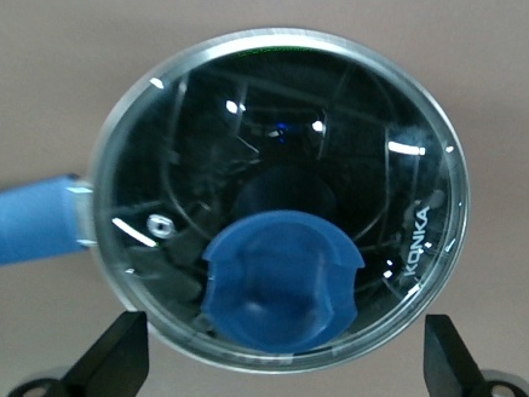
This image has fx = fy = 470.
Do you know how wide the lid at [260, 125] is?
Close to 6.8 inches.
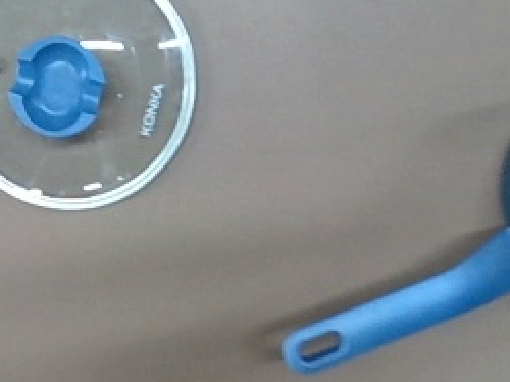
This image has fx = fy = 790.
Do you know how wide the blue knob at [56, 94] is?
Close to 2.1 inches.
